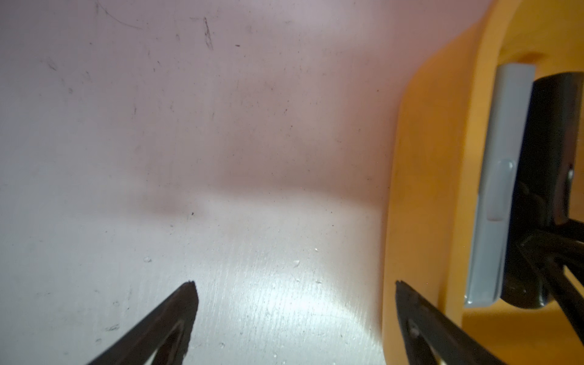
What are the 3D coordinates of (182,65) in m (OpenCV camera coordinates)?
(-0.065, -0.063, 0.121)

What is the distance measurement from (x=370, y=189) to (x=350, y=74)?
7.4cm

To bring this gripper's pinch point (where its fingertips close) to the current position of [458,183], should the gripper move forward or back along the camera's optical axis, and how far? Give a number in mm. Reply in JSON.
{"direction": "back", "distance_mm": 20}

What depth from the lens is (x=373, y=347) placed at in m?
0.158

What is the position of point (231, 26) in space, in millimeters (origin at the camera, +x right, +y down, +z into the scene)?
(-36, -86, 122)

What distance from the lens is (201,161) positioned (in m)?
0.127

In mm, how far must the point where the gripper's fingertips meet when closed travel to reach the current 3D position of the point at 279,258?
46

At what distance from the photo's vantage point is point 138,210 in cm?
12.5

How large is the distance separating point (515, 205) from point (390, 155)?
0.251 feet

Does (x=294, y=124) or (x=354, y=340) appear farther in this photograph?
(x=354, y=340)

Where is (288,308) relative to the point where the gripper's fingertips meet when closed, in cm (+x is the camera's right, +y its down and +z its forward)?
(-0.3, 3.6, 5.0)

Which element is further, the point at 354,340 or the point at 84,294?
the point at 354,340

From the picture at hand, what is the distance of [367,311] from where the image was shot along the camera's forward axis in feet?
0.506

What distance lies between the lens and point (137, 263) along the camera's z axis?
5.04 inches

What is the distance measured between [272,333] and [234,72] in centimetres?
16.7

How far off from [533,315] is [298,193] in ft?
0.756

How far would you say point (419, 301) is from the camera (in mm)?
79

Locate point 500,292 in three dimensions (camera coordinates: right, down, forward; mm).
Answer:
(136, 69, 132)

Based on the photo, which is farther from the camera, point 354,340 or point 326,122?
point 354,340

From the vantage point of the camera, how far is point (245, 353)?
144 millimetres

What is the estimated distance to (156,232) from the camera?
0.419ft

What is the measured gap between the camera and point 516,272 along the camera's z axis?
0.423 feet

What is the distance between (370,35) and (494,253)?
14.8cm

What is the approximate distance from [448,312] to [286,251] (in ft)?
0.292

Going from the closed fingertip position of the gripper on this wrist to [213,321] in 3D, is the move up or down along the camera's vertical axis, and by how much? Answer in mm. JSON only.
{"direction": "down", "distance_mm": 40}
